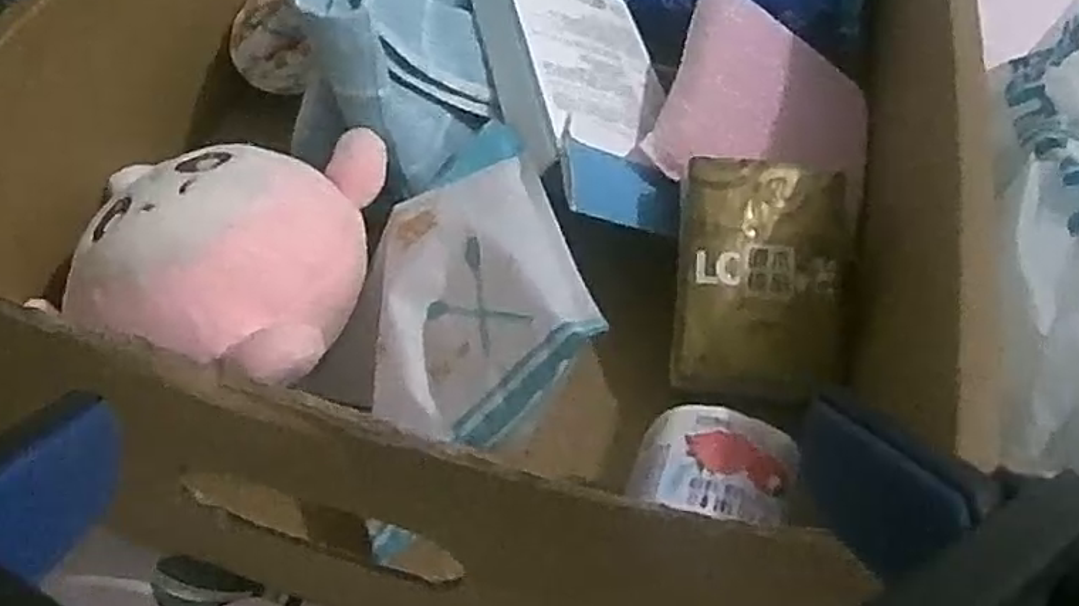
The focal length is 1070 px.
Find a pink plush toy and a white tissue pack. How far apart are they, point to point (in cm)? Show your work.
Pink plush toy: at (210, 267), depth ≈ 28.3 cm
White tissue pack: at (480, 310), depth ≈ 27.9 cm
Offset in the image plane ≈ 7.4 cm
Depth offset = 28.3 - 27.9 = 0.4 cm
Distance = √(offset in the image plane² + depth offset²) = √(7.4² + 0.4²) = 7.4 cm
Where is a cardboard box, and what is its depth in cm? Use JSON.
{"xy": [54, 97], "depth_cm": 32.6}
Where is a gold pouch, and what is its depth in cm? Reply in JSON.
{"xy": [764, 274], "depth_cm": 31.7}
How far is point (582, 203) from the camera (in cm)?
33.6
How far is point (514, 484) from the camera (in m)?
0.202
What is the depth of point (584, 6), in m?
0.422
